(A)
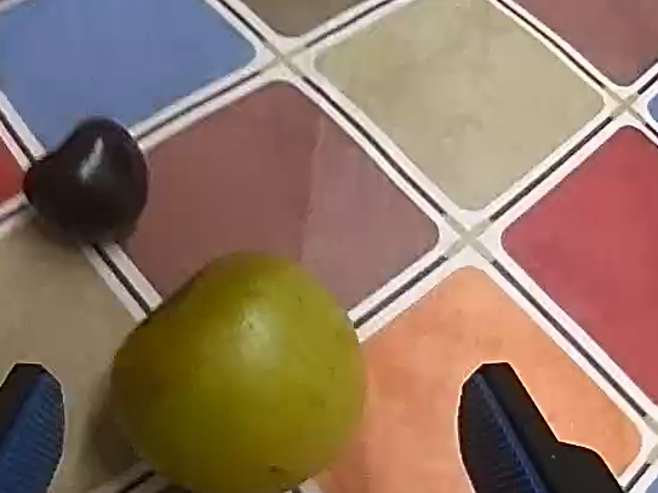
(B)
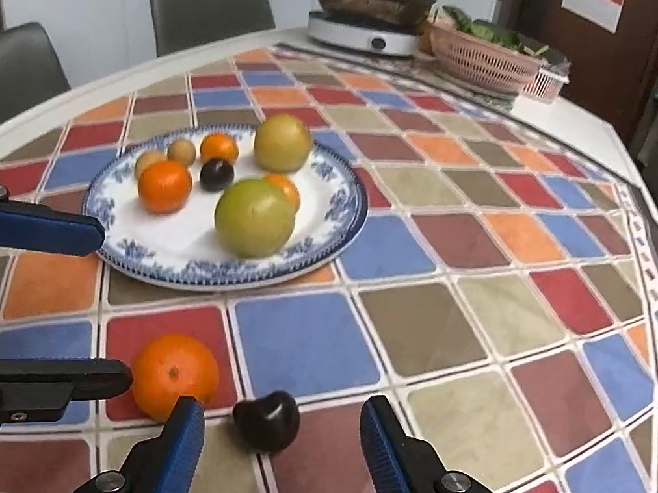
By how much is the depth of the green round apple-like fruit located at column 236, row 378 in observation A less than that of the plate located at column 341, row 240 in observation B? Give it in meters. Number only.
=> 0.134
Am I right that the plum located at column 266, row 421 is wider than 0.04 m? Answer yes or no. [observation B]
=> no
